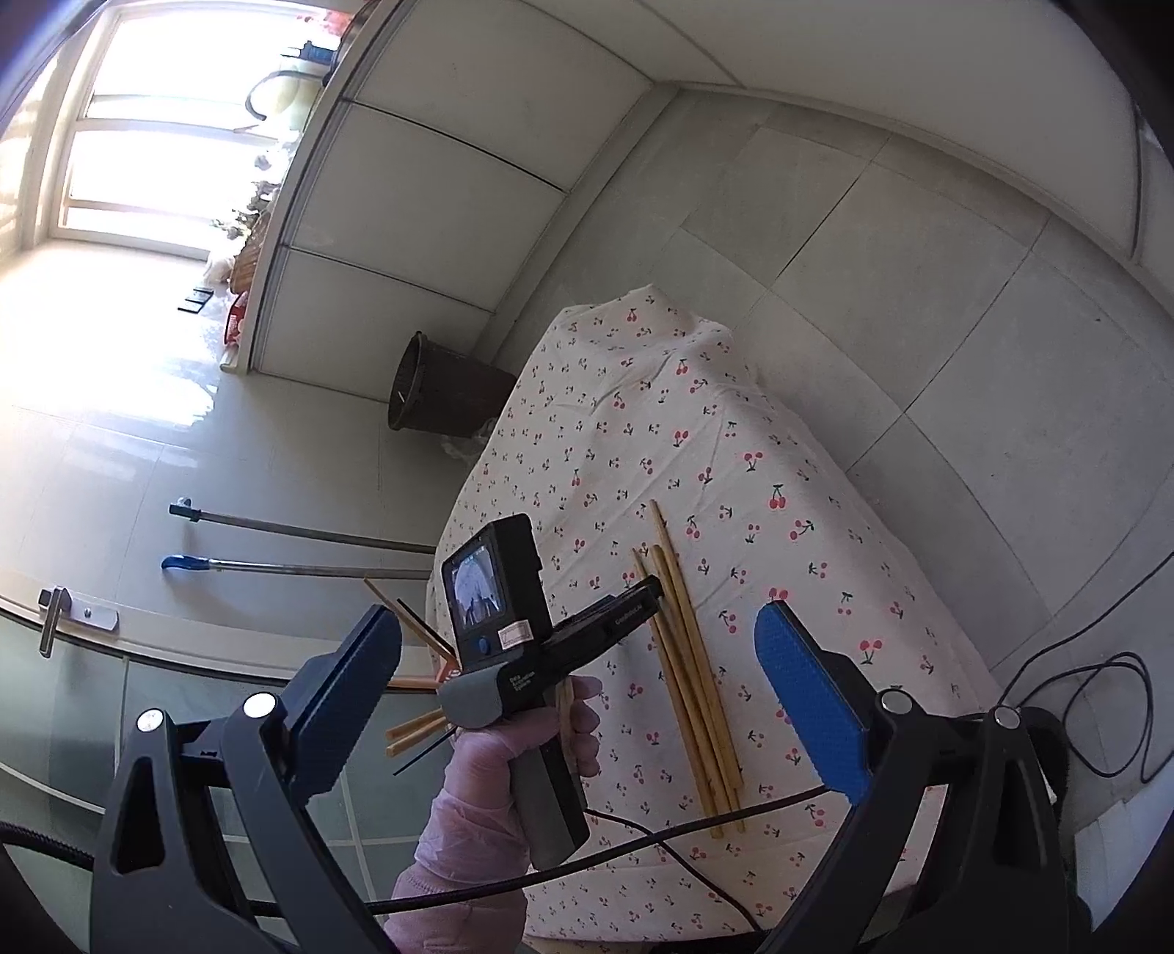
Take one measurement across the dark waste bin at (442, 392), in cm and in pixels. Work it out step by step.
Actual span ≈ 21.4 cm
Opposite edges: (430, 431), (465, 355)
Apparent span = √((465 − 430)² + (431 − 355)²) = 84 px
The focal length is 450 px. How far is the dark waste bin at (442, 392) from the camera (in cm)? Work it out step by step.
Distance = focal length × actual span ÷ apparent span = 450 × 21.4 ÷ 84 = 114.6 cm
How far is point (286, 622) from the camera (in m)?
0.703
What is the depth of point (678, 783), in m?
0.293
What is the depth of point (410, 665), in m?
0.702
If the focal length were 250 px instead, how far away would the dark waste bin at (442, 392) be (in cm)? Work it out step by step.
Distance = focal length × actual span ÷ apparent span = 250 × 21.4 ÷ 84 = 63.7 cm
